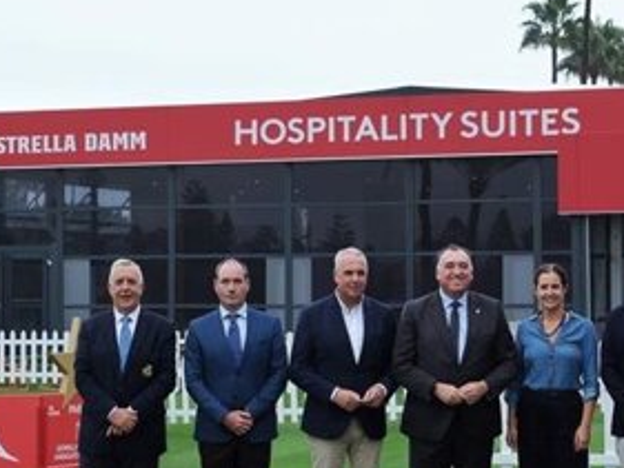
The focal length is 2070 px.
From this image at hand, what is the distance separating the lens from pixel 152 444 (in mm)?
11187

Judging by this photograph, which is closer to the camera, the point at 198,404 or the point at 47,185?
the point at 198,404

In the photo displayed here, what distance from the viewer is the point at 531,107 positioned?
37.4 metres

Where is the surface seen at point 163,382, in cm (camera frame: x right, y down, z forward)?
(-81, 81, 1118)

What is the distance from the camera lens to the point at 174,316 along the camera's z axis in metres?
39.5

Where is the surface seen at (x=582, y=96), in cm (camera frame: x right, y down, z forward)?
(481, -244, 3733)

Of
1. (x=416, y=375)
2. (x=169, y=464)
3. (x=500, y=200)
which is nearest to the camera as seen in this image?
(x=416, y=375)

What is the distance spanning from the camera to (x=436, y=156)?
37.9 m

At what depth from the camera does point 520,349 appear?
1118 centimetres

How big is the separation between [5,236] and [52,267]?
124 centimetres

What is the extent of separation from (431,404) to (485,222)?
27104 millimetres

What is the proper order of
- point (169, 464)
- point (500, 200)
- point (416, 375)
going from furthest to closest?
point (500, 200) > point (169, 464) > point (416, 375)

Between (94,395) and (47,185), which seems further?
(47,185)

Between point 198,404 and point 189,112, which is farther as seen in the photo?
point 189,112

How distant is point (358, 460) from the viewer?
36.8 feet

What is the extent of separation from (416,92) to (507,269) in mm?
4055

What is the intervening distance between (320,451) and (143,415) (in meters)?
0.98

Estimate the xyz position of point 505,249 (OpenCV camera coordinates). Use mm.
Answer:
(3494, 287, 37841)

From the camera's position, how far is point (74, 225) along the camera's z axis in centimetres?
4021

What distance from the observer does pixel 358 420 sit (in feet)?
36.6

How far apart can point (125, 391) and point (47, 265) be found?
29.5m

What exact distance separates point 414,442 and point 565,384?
0.87 metres

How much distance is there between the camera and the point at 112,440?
1108 cm
